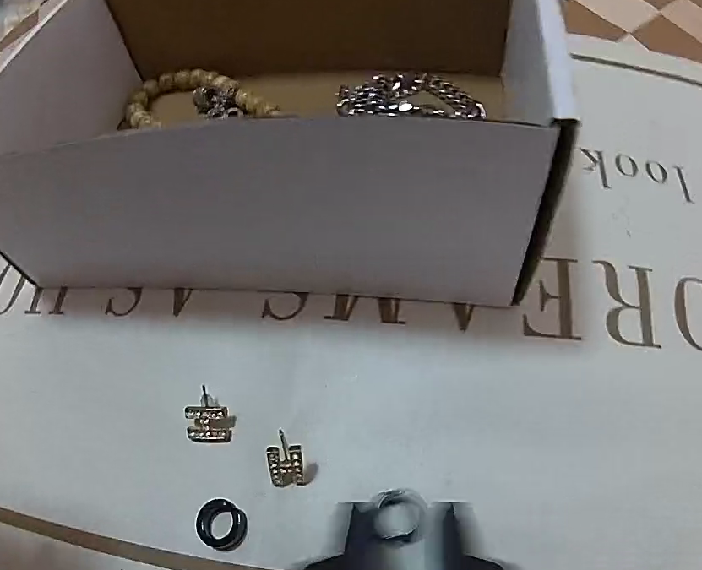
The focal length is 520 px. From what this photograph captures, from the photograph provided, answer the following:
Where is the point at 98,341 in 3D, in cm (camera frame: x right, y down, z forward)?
(-8.6, 1.6, 16.2)

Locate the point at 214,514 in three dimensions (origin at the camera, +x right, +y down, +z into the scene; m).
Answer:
(-0.038, 0.060, 0.127)

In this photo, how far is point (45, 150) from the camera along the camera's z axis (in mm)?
112

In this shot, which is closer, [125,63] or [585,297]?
[585,297]

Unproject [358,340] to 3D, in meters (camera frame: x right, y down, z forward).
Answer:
(0.002, 0.016, 0.149)

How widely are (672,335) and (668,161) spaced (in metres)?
0.081

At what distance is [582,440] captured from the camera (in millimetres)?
126

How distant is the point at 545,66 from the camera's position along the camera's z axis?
0.341 feet

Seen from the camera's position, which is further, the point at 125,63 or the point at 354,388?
the point at 125,63

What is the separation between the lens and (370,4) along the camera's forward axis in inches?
7.45

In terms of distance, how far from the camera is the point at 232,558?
0.395 ft

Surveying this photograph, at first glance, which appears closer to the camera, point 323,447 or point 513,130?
point 513,130

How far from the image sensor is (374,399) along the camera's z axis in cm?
13.9

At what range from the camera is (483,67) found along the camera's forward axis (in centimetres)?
20.4

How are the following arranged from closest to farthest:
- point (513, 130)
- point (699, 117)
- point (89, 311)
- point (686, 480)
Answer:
point (513, 130) < point (686, 480) < point (89, 311) < point (699, 117)

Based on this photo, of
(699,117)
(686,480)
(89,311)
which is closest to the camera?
(686,480)

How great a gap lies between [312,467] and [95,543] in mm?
71

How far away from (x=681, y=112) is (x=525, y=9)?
0.356 feet

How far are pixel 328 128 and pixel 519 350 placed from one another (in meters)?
0.083

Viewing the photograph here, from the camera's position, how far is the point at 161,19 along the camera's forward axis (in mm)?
201

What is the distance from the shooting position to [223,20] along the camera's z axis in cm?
20.2

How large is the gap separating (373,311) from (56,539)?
0.400 ft

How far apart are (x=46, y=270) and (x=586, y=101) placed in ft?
0.728
